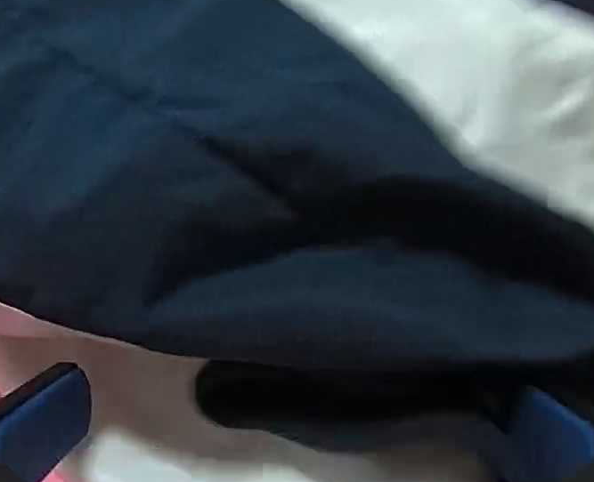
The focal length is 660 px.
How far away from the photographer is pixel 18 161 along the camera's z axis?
127 millimetres

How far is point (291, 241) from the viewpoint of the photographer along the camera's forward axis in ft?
0.422

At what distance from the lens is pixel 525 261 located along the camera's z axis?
0.131 metres

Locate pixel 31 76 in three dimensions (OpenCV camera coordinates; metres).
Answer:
(-0.057, -0.035, 0.132)

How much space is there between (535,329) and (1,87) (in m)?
0.122

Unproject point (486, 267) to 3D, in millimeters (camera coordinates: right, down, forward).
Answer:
(38, 5, 131)

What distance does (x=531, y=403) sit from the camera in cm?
11.9

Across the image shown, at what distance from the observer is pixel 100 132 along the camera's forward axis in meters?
0.126

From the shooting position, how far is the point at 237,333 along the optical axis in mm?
122

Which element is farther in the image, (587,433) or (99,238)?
(99,238)

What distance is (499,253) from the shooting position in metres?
0.131

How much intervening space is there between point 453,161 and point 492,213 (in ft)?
0.042

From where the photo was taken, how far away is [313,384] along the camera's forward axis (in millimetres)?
138

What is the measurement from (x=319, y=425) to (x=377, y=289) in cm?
3.3

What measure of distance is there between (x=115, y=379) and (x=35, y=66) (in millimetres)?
72

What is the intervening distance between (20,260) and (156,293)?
0.028m

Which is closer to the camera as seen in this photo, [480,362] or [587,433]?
[587,433]

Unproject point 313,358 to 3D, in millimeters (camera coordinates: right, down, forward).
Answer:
(3, 22, 123)

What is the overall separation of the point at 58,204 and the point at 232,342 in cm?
4.3

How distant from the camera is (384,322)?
0.121 metres
